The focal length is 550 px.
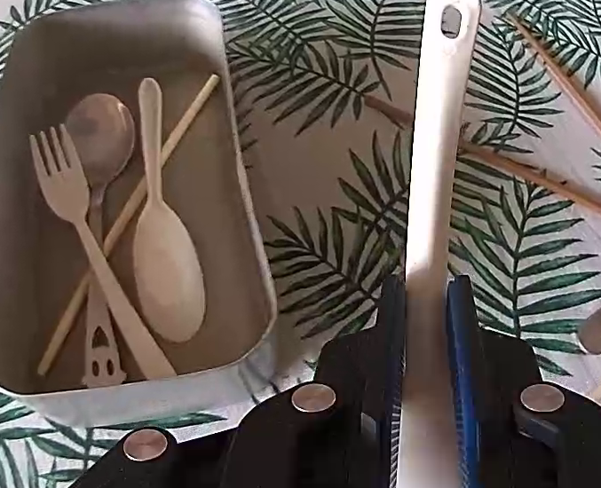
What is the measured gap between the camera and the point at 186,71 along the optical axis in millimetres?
315

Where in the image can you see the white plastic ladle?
[439,166]

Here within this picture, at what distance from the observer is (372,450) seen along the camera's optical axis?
79mm

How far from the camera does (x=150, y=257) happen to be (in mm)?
246

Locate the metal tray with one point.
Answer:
(11, 308)

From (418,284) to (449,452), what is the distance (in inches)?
1.52

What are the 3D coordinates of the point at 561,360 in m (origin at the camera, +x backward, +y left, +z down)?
(-0.237, -0.121, 0.060)

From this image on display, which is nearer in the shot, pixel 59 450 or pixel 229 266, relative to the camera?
pixel 59 450

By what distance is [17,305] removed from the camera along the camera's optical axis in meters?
0.224

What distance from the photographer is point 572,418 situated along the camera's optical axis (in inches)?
2.82

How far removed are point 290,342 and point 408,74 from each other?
18.9cm

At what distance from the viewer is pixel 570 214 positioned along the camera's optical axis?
0.917 feet

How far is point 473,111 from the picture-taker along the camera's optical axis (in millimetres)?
315

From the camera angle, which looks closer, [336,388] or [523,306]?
[336,388]

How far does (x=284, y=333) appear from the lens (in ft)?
0.804

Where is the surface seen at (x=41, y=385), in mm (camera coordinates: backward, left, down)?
(-221, 118, 66)

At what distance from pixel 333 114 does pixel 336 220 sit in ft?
0.236

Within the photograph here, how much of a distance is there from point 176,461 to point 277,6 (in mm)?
341

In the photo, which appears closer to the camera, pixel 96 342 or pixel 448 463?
pixel 448 463
